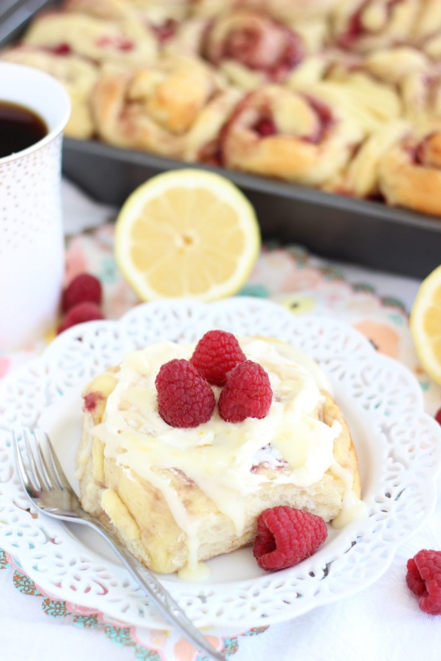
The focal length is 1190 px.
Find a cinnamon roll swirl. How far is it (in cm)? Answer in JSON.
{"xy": [161, 107], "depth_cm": 52.9}
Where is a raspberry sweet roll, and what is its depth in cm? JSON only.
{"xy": [212, 455], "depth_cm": 36.6}
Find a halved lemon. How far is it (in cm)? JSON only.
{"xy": [186, 237], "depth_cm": 49.1}
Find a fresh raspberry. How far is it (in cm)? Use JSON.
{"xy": [287, 537], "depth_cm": 35.6}
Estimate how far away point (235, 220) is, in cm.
49.1
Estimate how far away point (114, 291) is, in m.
0.510
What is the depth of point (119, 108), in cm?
53.9
